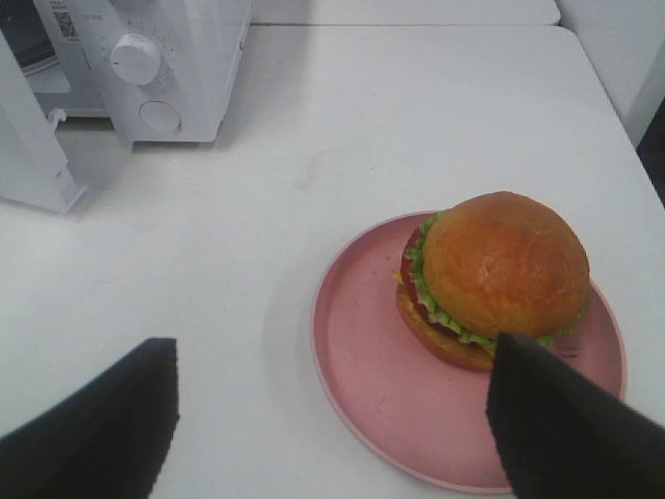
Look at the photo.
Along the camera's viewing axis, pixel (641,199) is 19.4 inches out.
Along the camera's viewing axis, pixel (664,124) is 22.3 inches out.
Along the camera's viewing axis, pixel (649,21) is 20.8 inches out.
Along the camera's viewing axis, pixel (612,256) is 17.8 inches out.
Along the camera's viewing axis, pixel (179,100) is 18.9 inches out.
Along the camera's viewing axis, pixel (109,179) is 20.1 inches out.
